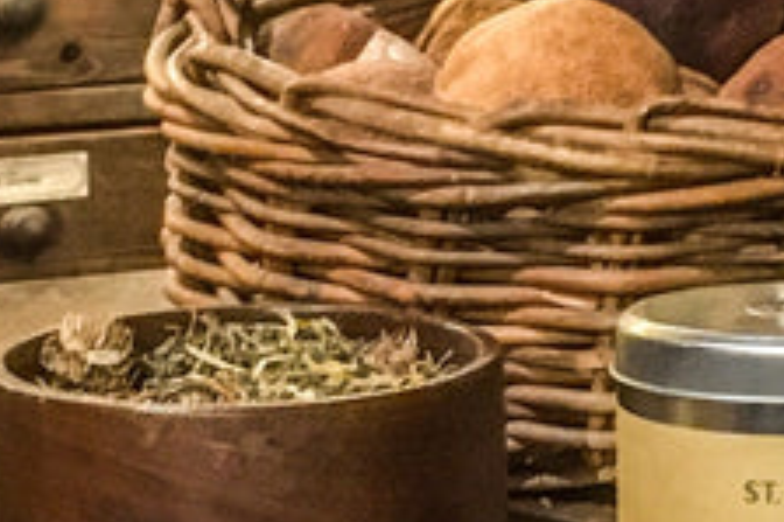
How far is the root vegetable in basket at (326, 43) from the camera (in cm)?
122.4
